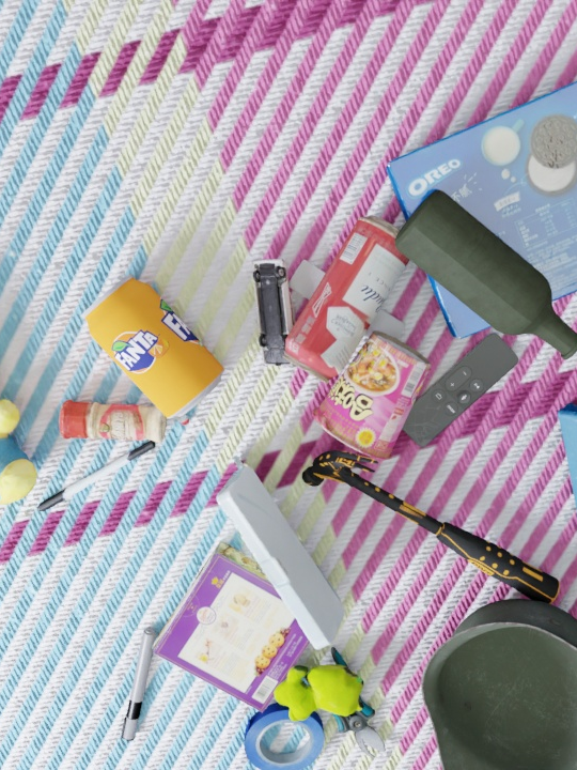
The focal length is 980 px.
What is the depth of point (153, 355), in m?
0.97
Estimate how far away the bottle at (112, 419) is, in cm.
104.8
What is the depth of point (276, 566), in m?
1.01
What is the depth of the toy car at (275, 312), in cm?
102.8
